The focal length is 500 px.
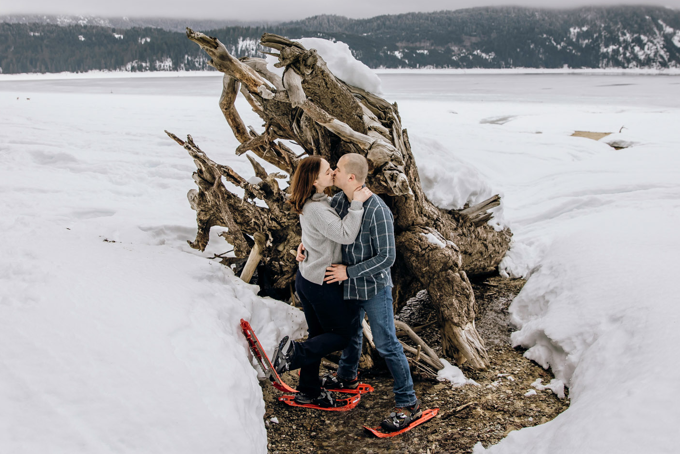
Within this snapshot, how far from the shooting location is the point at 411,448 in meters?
3.57

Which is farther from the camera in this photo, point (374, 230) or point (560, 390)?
point (560, 390)

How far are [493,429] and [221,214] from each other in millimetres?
3215

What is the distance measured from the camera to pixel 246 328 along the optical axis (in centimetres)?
424

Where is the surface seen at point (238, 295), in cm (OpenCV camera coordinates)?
(-92, 62, 467)

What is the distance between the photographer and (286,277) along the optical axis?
5276mm

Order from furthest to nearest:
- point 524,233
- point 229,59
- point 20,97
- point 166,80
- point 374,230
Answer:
point 166,80 → point 20,97 → point 524,233 → point 229,59 → point 374,230

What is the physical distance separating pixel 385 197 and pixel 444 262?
901 mm

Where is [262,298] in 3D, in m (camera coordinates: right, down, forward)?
(-0.74, 0.68, 4.91)

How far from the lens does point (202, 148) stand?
13.5 m

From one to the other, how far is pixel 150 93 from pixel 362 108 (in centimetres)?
4089

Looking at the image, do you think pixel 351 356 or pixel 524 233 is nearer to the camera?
pixel 351 356

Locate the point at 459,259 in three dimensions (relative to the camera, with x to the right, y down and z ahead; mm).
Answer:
(1222, 329, 5107)

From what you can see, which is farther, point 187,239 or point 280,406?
point 187,239

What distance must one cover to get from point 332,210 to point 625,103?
44.6 metres

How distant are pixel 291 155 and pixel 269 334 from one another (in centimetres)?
192

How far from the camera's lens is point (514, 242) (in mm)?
7247

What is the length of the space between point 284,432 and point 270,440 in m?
0.15

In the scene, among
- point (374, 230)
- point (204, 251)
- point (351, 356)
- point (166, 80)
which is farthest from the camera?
point (166, 80)

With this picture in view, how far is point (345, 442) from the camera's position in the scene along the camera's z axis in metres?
3.71

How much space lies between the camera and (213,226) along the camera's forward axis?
6114mm

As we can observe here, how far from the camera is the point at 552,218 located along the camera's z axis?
8665 millimetres

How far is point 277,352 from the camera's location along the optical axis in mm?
4182
